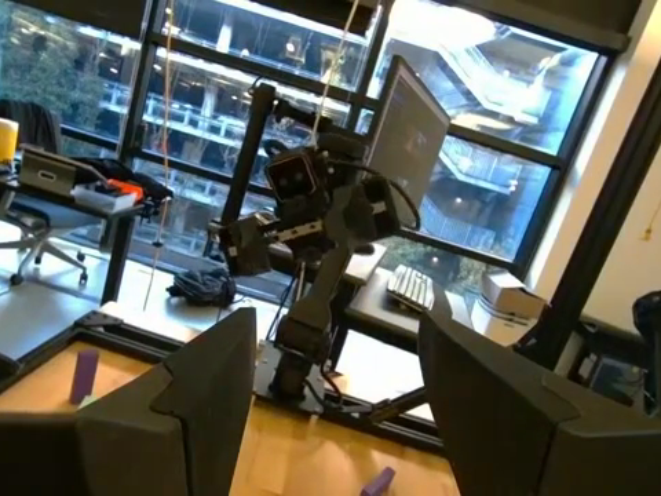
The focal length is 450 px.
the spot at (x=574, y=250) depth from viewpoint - 69.5 cm
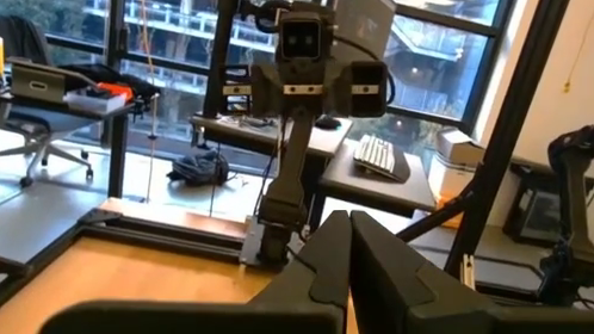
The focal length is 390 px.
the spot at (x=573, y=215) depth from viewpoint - 77.2 cm
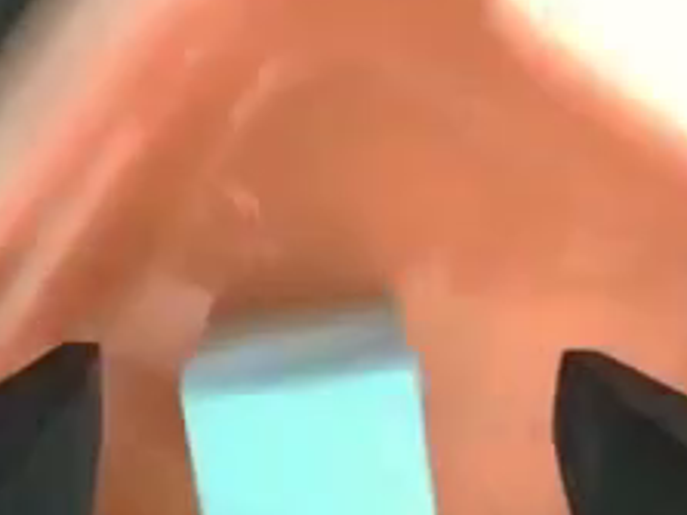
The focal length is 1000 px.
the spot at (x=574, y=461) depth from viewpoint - 10.5 cm
